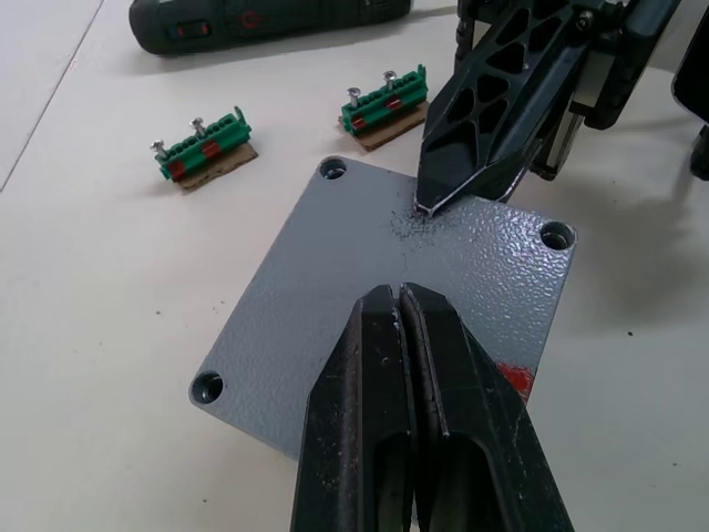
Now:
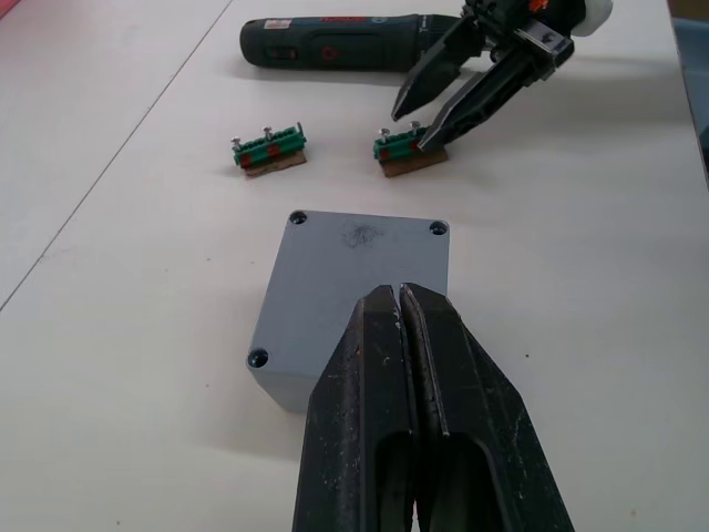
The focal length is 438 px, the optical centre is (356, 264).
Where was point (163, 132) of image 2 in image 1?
[53, 159]
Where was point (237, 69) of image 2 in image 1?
[134, 65]
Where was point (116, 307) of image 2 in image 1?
[34, 417]
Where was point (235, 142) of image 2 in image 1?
[157, 148]
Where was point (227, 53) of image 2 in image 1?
[118, 49]
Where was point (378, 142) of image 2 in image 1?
[347, 108]
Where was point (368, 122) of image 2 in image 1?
[322, 92]
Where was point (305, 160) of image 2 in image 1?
[255, 154]
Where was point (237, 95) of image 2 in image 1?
[144, 95]
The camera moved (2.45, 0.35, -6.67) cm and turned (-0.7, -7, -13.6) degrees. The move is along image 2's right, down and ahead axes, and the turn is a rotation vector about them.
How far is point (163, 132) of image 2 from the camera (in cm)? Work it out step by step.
Match in image 1: (53, 159)
Lens distortion: small
Without the rotation = (53, 159) rotated by (0.7, 7, 13.6) degrees = (156, 103)
Disparity in y = 103 − 132 = -29 px
Pixels from centre = 103 − 264 = -161 px
Depth = (focal length × move down − pixels from centre × move ahead) ÷ disparity = (438 × 0.35 − (-161) × (-6.67)) ÷ (-29) = (153.3 − 1073.87) ÷ (-29) = -920.57 ÷ (-29) = 31.7 cm
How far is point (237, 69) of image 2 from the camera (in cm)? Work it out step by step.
Match in image 1: (134, 65)
Lens distortion: small
Without the rotation = (134, 65) rotated by (0.7, 7, 13.6) degrees = (246, 29)
Disparity in y = 29 − 69 = -40 px
Pixels from centre = 29 − 264 = -235 px
Depth = (focal length × move down − pixels from centre × move ahead) ÷ disparity = (438 × 0.35 − (-235) × (-6.67)) ÷ (-40) = (153.3 − 1567.45) ÷ (-40) = -1414.15 ÷ (-40) = 35.4 cm
